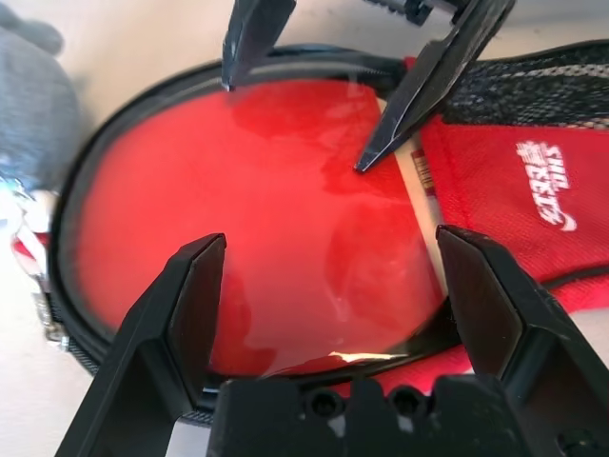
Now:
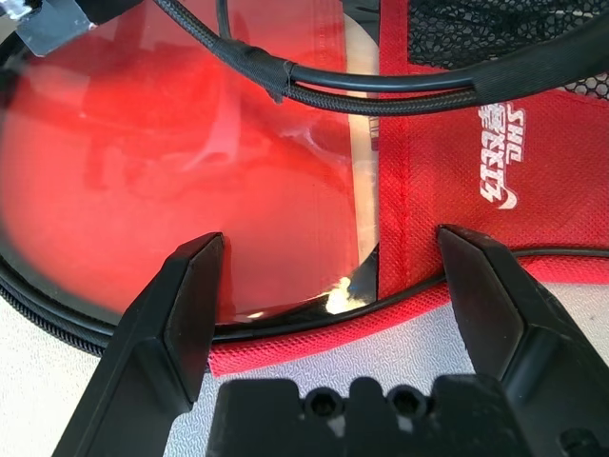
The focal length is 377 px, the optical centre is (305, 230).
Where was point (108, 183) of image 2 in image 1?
hidden
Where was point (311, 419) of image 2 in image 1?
on the gripper
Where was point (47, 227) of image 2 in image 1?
hidden
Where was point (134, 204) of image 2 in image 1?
hidden
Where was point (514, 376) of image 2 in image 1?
on the gripper
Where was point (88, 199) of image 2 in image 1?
hidden
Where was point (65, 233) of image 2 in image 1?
hidden
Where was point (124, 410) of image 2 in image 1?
on the gripper
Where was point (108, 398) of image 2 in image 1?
on the gripper
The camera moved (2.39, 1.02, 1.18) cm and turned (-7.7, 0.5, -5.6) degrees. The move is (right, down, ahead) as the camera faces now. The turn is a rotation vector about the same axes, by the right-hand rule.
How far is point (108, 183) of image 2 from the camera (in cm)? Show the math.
Match in image 1: hidden, so can't triangulate
Depth ≈ 14.3 cm
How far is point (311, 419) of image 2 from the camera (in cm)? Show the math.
Match in image 1: it moves with the camera, so can't triangulate
Depth ≈ 5.5 cm
